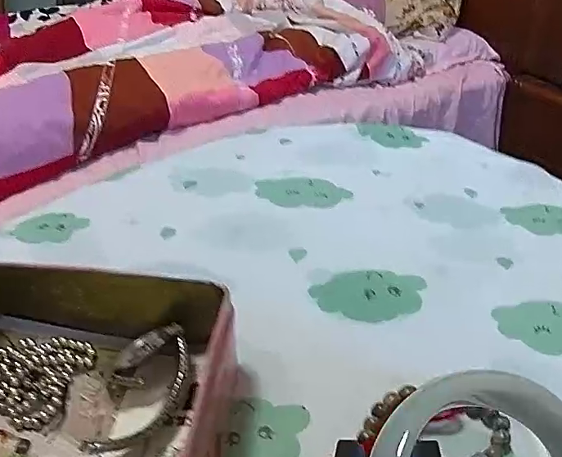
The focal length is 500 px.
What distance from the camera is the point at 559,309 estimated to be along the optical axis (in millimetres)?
265

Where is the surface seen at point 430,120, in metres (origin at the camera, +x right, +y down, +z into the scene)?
(0.367, -0.282, 1.224)

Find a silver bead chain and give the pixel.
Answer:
(30, 372)

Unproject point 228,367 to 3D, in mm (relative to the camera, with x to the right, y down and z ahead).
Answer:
(-24, 59, 211)

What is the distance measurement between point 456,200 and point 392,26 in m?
1.279

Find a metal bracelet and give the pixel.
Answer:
(161, 372)

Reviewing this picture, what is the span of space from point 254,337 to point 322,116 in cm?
83.8

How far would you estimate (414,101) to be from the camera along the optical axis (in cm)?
118.7

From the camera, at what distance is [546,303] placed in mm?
270

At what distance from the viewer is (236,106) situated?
97.7cm

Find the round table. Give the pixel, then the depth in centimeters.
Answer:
[378, 237], 32.9 centimeters

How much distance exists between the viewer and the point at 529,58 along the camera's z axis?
140.4 cm

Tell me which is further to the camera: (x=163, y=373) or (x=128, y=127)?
(x=128, y=127)

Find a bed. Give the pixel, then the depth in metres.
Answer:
(92, 89), 0.828 metres

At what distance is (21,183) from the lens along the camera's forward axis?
72.8 cm

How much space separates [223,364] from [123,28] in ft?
3.623

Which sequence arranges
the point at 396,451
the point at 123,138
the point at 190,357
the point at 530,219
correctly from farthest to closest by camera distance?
1. the point at 123,138
2. the point at 530,219
3. the point at 190,357
4. the point at 396,451

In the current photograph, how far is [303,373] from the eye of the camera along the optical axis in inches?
9.27

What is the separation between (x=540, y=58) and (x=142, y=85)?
46.74 inches

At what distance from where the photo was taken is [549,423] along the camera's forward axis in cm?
11.6

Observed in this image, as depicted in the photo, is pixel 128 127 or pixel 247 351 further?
pixel 128 127
